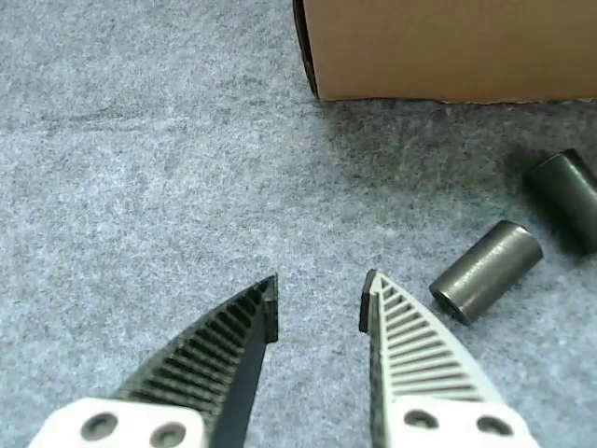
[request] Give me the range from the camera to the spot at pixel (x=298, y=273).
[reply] It's about 14.4 cm away.
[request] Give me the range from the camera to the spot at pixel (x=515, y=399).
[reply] It's about 12.8 cm away.
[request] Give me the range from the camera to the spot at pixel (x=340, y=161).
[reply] It's about 15.1 cm away.
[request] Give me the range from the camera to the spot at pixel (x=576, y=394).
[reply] It's about 12.7 cm away.
